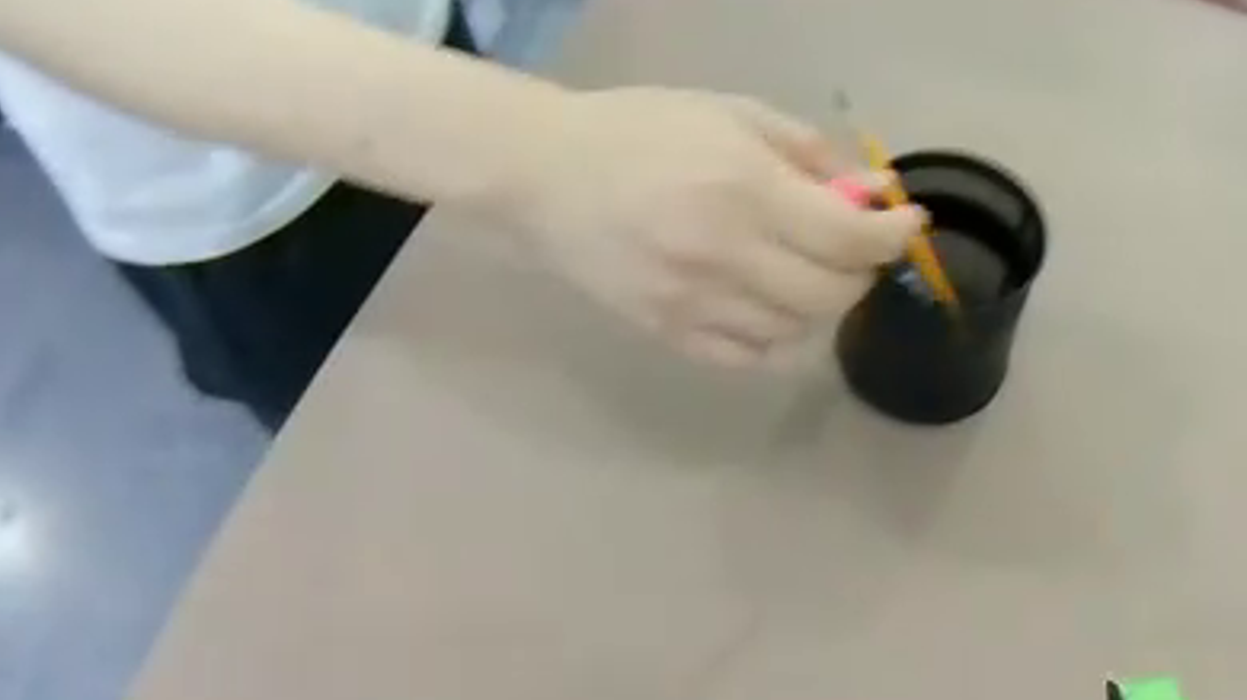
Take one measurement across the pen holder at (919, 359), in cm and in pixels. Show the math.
Real span ~ 12.2 cm
Edges: (900, 420), (987, 163)
Apparent span = sqrt((987 - 900)**2 + (420 - 163)**2) = 271 px
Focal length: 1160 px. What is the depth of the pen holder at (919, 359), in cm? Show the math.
Distance from the camera = focal length * real span / apparent span = 1160 * 12.2 / 271 = 52.2 cm
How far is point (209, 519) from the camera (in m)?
1.530
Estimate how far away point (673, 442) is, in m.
0.528
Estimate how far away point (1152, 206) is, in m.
0.589
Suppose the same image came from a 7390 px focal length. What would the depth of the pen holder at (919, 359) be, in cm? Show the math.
Distance from the camera = focal length * real span / apparent span = 7390 * 12.2 / 271 = 332.7 cm
